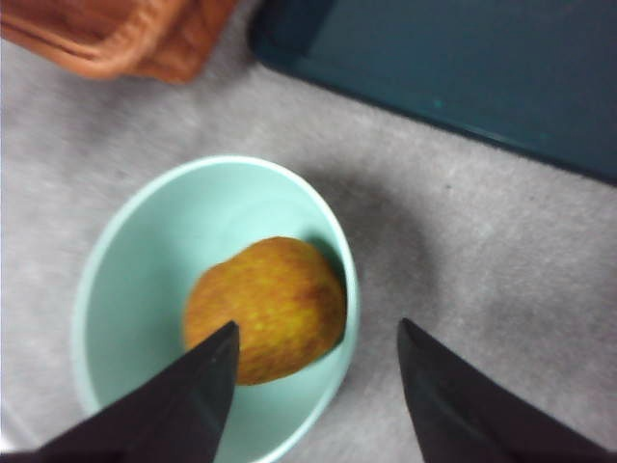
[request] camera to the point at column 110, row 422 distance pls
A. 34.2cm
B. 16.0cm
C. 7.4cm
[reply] C
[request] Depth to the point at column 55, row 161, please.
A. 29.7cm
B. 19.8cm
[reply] A
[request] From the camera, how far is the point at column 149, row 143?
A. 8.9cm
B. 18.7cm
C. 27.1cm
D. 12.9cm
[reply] C
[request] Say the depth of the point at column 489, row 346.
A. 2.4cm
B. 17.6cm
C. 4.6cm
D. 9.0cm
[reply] B
